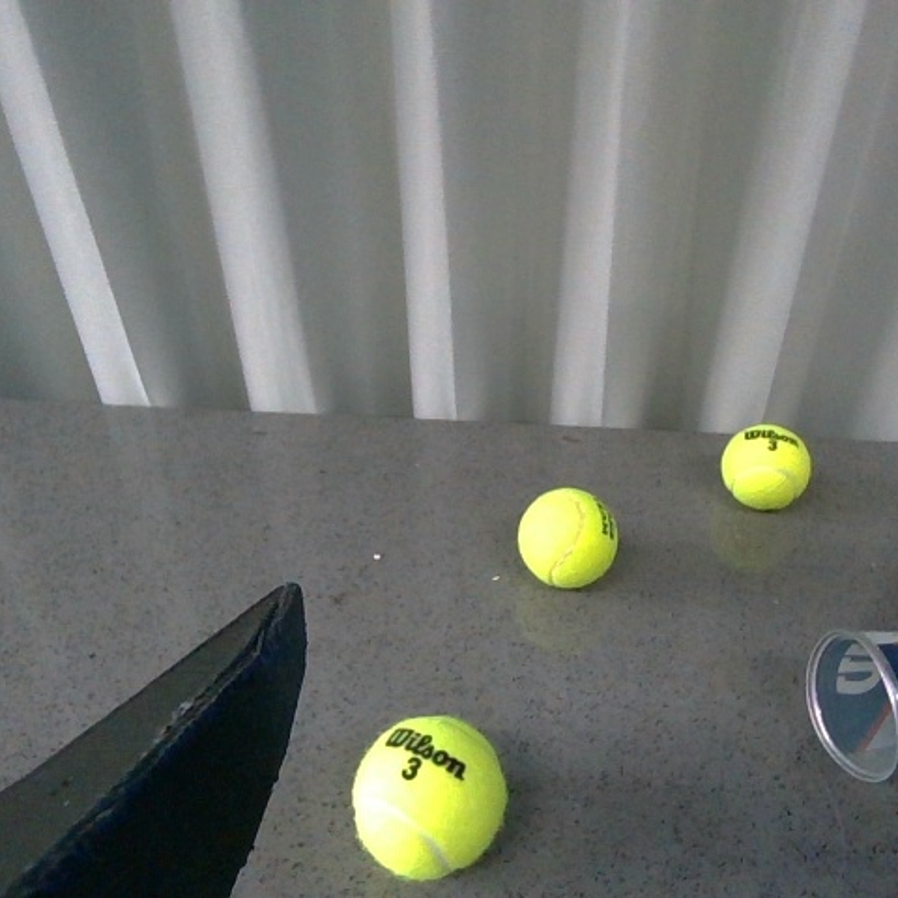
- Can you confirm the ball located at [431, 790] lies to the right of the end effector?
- Nope.
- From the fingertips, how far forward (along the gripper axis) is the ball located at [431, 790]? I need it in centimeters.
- 12.4 cm.
